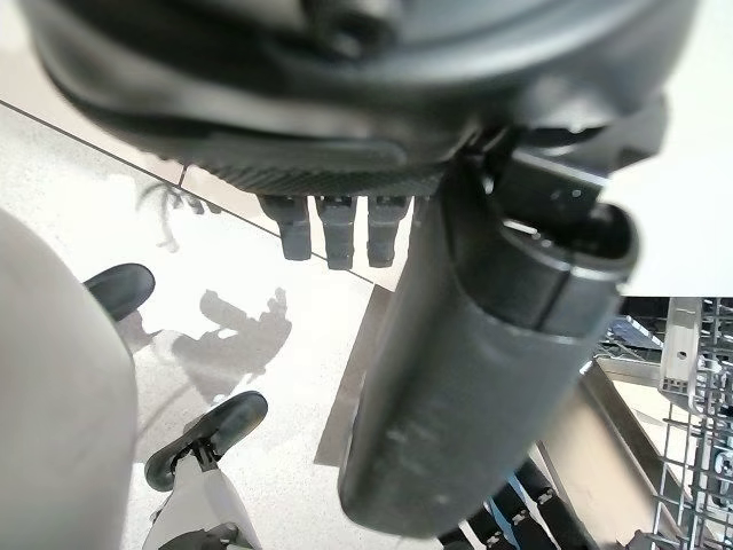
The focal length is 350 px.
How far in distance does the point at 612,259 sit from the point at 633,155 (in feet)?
0.072

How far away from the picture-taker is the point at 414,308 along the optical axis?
6.0cm

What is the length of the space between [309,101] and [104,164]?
0.677m

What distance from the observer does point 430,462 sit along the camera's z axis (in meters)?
0.071

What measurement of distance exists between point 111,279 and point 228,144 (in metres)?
0.605

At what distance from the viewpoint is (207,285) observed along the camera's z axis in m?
0.621

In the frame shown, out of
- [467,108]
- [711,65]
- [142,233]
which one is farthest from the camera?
[142,233]

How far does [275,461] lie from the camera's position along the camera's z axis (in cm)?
69.8

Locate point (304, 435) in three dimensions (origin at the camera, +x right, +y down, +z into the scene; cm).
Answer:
(-16.4, 30.3, 72.7)

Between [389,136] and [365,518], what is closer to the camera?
[389,136]

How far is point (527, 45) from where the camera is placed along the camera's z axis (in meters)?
0.043

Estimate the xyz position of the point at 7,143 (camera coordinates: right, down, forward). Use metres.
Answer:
(-0.540, -0.211, 0.489)

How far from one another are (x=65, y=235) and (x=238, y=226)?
0.810ft

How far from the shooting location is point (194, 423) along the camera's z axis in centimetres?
62.2

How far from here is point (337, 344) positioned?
2.471 ft

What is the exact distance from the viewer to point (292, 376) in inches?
27.82

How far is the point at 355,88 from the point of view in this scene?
0.049 meters

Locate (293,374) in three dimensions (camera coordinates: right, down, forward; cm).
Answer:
(-18.1, 17.0, 70.8)

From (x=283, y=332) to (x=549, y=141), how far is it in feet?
2.247

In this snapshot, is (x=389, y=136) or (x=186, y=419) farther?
(x=186, y=419)

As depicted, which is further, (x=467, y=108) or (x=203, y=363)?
(x=203, y=363)

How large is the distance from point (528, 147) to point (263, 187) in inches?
2.16

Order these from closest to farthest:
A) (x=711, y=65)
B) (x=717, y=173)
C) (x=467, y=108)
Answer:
(x=467, y=108), (x=711, y=65), (x=717, y=173)
